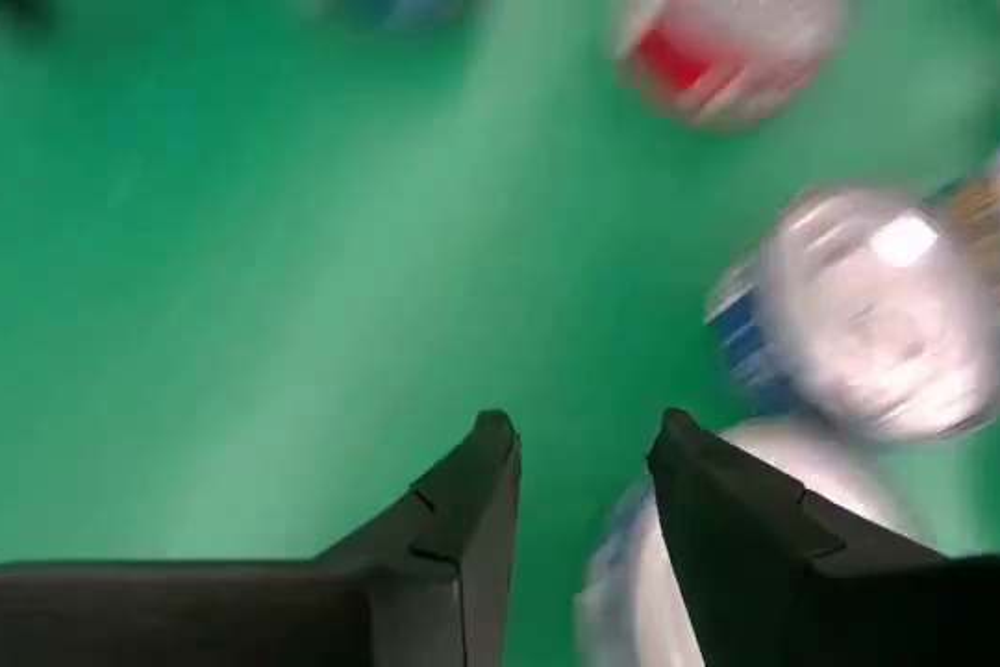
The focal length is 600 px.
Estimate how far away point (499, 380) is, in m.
0.177
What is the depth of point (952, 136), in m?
0.274
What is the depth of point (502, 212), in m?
0.199
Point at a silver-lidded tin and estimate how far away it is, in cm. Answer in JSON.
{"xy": [886, 343], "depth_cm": 17.9}
